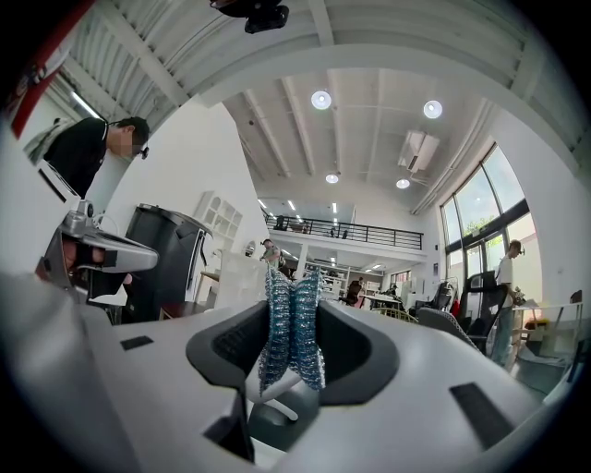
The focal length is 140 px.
distance from camera to the point at x=179, y=144: 4.1 feet
straight-line distance the point at x=380, y=285 to the point at x=179, y=144: 23.4 feet
depth at the point at x=222, y=218: 8.3 feet
depth reading for the point at x=368, y=178: 15.7 feet
Euclidean the point at x=239, y=183–the point at x=310, y=304: 11.1 feet
depth reading for the point at x=310, y=304: 0.3 feet
the point at x=380, y=285 camera depth: 16.9 feet
the point at x=239, y=183 depth: 9.7 feet
